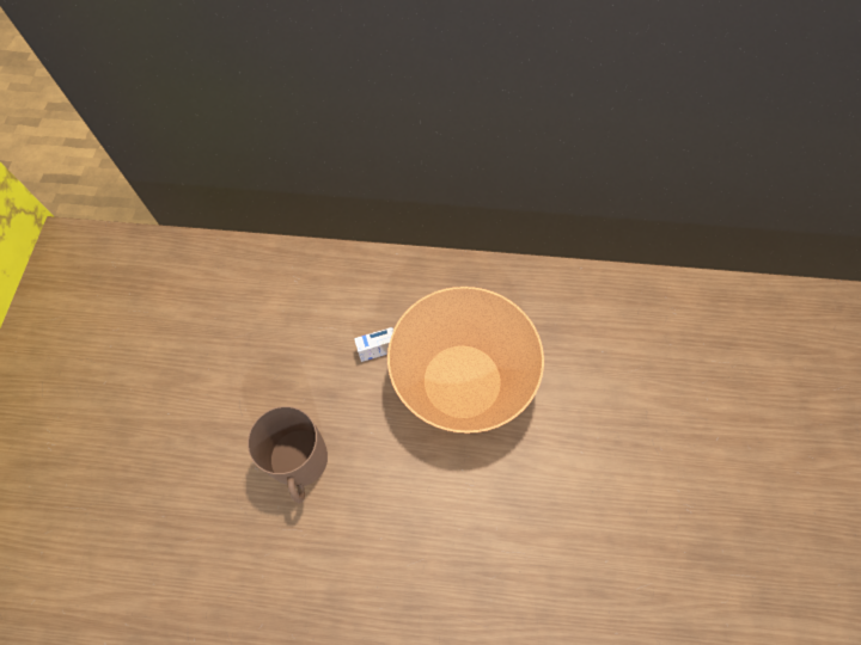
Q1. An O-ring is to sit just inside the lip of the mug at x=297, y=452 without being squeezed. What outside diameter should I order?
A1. 4 inches

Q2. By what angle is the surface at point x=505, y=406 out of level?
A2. 65 degrees

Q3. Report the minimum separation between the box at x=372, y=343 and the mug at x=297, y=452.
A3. 6 inches

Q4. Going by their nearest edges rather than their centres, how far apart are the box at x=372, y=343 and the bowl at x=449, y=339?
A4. 1 inch

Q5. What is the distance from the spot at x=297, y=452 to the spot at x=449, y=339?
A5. 12 inches

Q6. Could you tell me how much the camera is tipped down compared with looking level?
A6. 66 degrees

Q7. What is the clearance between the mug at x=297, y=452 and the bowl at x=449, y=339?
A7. 5 inches

